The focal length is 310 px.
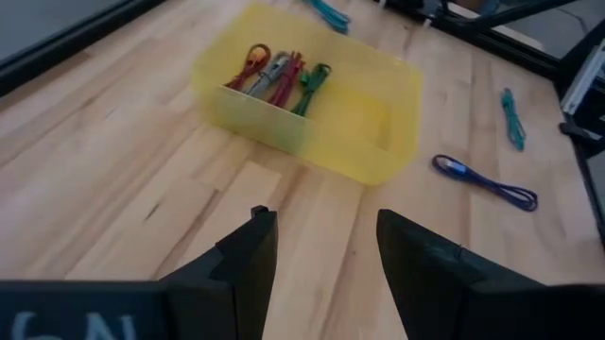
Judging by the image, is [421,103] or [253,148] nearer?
[253,148]

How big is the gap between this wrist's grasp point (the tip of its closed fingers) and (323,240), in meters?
0.214

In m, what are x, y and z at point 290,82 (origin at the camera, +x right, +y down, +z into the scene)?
(-0.020, -0.127, 0.427)

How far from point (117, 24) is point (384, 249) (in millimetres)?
492

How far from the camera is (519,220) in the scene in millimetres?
404

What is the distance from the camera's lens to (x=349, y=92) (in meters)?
0.465

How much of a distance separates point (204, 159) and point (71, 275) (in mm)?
156

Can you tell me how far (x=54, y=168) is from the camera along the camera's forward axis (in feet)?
0.949

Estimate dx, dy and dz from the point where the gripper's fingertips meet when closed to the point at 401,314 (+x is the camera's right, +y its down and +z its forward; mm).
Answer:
(18, 22, -22)

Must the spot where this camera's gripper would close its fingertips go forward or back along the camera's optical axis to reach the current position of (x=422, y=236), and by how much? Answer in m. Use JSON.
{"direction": "back", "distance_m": 0.027}

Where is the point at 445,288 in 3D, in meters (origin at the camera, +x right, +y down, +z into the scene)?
(0.031, 0.025, 0.066)

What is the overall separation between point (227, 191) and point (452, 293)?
0.282 meters

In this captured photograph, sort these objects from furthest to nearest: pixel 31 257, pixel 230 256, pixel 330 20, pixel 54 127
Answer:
1. pixel 330 20
2. pixel 54 127
3. pixel 31 257
4. pixel 230 256

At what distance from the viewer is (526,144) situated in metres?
0.507

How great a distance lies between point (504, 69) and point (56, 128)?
0.785 m

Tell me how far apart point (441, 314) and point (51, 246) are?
1.003 feet

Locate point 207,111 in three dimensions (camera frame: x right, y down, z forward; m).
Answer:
(-0.113, -0.071, 0.355)

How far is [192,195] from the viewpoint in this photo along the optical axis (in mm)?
309

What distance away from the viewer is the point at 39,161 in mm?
290

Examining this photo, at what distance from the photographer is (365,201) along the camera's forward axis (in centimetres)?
35.9

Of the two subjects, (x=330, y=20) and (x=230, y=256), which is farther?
(x=330, y=20)

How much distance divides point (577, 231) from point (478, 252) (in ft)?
0.594

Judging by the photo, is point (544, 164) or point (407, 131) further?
point (544, 164)

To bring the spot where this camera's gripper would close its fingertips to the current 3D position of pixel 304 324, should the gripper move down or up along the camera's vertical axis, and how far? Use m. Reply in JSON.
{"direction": "down", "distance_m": 0.114}

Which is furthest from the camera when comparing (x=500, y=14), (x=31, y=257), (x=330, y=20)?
(x=500, y=14)

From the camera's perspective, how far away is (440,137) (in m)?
0.461

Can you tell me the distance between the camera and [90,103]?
0.341 m
